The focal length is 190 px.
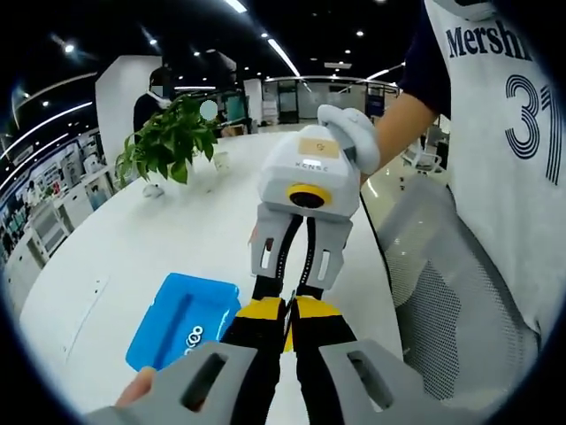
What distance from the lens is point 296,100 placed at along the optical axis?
558.4 centimetres

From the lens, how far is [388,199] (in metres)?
1.95

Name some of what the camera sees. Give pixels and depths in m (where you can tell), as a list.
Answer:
- container [178,306]: 0.237 m
- tweezers [286,335]

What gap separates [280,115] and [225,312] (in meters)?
6.69

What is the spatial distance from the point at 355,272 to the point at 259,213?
218 millimetres

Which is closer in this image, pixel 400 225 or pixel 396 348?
pixel 396 348

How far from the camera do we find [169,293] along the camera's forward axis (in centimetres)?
22.6

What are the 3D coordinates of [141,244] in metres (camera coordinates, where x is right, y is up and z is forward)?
(-0.381, -0.081, 0.375)

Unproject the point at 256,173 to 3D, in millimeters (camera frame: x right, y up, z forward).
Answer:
(-119, 162, 727)

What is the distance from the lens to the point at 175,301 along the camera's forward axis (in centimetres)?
23.6

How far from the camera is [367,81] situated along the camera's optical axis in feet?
15.48

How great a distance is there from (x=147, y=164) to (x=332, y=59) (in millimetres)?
5827

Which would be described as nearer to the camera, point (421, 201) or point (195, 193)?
point (421, 201)

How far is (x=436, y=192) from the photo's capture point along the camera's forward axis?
24.7 cm

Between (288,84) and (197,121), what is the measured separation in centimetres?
641.0

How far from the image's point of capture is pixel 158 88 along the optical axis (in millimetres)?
944

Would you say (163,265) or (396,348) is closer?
(396,348)

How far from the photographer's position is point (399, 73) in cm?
375.6
